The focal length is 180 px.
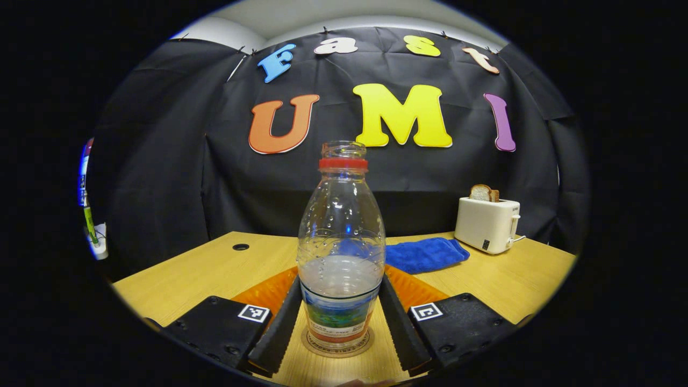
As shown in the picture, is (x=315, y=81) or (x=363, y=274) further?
(x=315, y=81)

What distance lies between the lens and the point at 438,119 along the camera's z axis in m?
0.474

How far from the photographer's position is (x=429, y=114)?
1.559 ft

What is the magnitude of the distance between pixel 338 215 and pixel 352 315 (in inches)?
3.20

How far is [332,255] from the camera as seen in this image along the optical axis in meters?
0.092

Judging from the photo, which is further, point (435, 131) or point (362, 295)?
point (435, 131)

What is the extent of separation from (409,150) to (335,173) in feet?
1.537

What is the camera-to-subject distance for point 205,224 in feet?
1.780

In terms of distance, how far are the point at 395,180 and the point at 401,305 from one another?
1.485ft

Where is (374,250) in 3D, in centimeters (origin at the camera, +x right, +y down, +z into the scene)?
(1.9, 3.7, 9.9)

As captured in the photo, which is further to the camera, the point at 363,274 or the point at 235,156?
the point at 235,156

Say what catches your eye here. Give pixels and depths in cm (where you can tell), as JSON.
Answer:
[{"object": "clear water bottle", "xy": [341, 252]}, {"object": "toaster", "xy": [489, 224], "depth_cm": 32.1}, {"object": "towel", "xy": [424, 253], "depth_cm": 34.0}, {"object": "round coaster", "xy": [336, 352]}]

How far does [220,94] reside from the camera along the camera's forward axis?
55.4 centimetres

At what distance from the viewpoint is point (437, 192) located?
487 millimetres

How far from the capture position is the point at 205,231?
0.537 metres

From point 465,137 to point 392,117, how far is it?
0.288 meters

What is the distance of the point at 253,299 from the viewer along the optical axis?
8.0 centimetres

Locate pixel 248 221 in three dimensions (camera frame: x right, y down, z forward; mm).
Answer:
(-362, 106, 578)
